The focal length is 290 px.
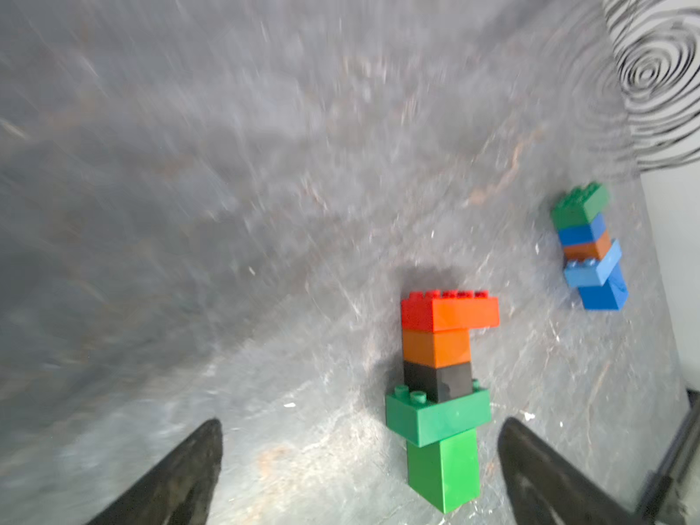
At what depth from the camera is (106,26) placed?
141 mm

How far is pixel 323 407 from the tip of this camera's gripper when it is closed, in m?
0.082

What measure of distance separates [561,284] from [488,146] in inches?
6.37

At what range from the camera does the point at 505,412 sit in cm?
24.5

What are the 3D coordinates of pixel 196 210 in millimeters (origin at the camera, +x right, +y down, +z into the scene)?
(-77, -24, 150)

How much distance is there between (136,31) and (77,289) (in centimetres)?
11.8

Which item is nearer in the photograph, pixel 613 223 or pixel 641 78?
pixel 613 223

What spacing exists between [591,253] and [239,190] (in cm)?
34.2

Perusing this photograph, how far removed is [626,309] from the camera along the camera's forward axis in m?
0.384

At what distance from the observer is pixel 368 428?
182 mm

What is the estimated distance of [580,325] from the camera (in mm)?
321

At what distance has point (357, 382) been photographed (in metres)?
0.182

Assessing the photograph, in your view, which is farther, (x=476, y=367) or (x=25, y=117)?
(x=476, y=367)

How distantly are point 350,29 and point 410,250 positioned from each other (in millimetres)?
153

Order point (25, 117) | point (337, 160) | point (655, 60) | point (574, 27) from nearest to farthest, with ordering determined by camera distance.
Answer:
point (25, 117), point (337, 160), point (574, 27), point (655, 60)

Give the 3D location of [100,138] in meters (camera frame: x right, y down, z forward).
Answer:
(-0.111, -0.052, 0.135)

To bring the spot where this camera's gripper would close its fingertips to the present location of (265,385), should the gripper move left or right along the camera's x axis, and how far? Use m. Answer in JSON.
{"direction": "left", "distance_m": 0.047}

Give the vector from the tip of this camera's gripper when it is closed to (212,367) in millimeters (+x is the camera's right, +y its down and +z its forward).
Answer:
(-70, -3, 51)

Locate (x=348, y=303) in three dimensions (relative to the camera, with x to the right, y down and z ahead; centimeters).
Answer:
(-0.1, 2.5, 18.5)

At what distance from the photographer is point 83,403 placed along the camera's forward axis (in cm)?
12.2

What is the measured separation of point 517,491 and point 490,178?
9.70 inches

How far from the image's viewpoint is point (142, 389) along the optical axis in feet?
0.433

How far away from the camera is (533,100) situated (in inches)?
12.71

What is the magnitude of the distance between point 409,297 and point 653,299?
1.600ft

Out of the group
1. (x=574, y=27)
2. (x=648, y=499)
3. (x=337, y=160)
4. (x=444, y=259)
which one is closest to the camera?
(x=337, y=160)

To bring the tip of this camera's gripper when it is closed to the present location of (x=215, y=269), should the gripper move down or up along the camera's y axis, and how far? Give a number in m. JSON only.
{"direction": "up", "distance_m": 0.048}
